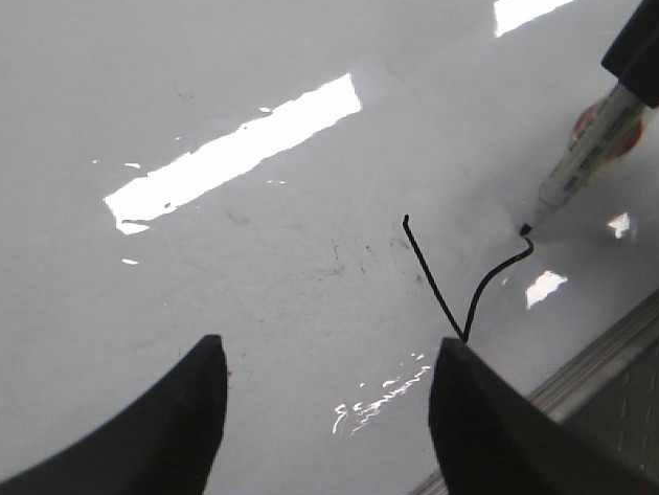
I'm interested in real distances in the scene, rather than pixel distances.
range the point at column 270, row 96 to the point at column 577, row 159: 6.2 inches
the point at column 577, row 159 observed depth: 9.6 inches
estimated depth of the point at column 535, row 345: 10.2 inches
farthest of the point at column 109, row 294 and the point at column 572, row 111: the point at column 572, row 111
depth of the point at column 589, row 207: 11.5 inches
the point at column 407, row 114 z-depth: 11.3 inches
